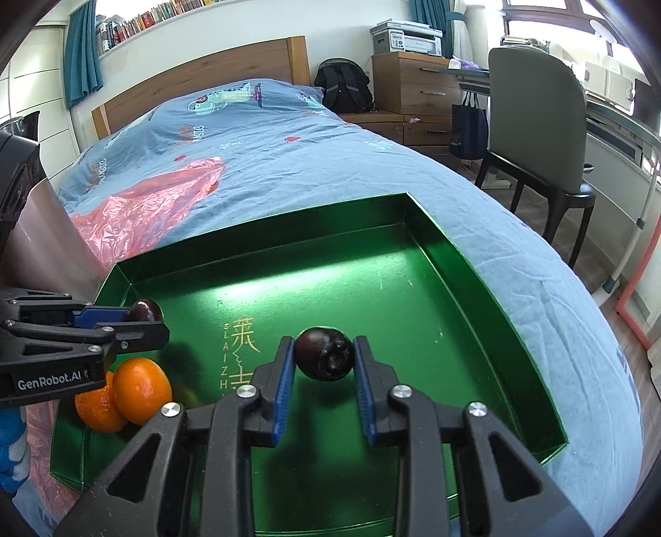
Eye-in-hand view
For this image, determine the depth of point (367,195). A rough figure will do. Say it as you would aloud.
twenty-eight centimetres
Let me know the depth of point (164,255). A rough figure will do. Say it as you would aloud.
twenty-one centimetres
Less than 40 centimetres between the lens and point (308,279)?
yes
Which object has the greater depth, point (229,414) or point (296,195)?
point (296,195)
